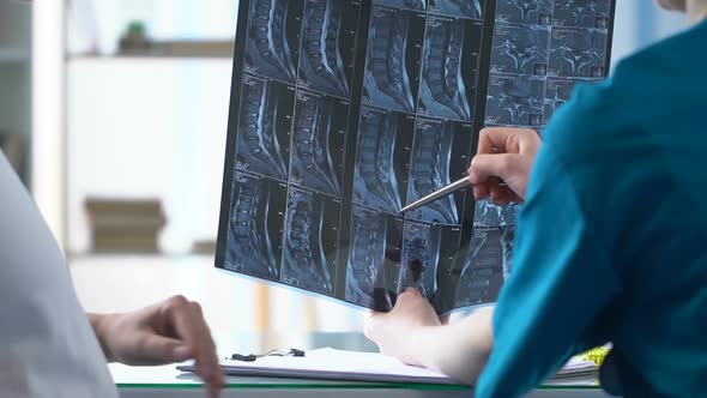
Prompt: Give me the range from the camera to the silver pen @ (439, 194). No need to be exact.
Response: 1.8 m

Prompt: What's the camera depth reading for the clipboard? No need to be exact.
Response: 1.7 m

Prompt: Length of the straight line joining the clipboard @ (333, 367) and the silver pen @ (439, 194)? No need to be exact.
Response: 0.2 m

